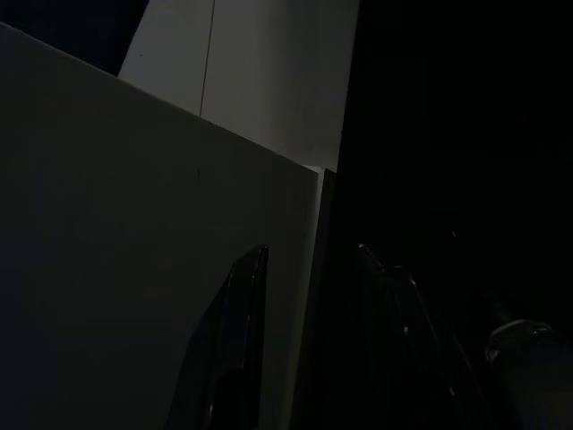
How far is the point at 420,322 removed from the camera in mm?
73

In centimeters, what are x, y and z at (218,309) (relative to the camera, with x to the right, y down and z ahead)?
(-1.5, 1.9, 7.7)

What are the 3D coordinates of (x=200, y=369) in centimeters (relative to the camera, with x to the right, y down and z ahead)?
(-1.7, 2.8, 6.8)

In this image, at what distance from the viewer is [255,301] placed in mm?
78

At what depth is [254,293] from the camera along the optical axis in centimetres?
8.0

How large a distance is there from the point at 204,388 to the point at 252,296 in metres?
0.021

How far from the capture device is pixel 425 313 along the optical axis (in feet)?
0.249

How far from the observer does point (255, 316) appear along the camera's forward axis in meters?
0.076

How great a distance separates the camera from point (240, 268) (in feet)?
0.283

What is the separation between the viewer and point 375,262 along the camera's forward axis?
0.307 feet

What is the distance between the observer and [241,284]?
0.269ft

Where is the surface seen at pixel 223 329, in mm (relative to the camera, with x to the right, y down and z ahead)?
(-13, 22, 73)

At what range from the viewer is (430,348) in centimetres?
6.9
